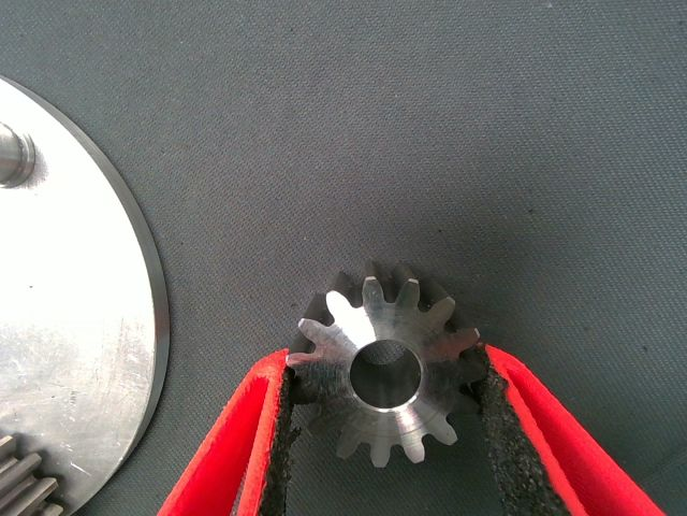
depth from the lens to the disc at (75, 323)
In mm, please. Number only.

106

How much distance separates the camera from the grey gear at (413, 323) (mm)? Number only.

84

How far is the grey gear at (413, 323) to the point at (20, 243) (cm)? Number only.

10.0

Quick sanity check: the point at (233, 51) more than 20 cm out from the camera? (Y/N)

N

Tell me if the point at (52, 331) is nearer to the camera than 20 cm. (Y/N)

Y

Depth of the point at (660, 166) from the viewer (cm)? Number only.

10.2

